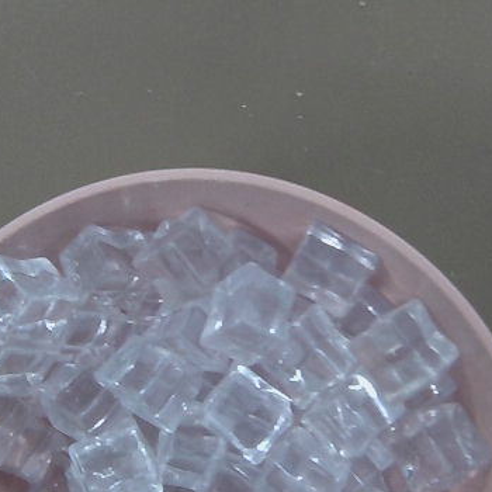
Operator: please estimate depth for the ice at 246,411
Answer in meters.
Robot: 0.217 m
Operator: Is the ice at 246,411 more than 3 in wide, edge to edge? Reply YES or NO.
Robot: NO
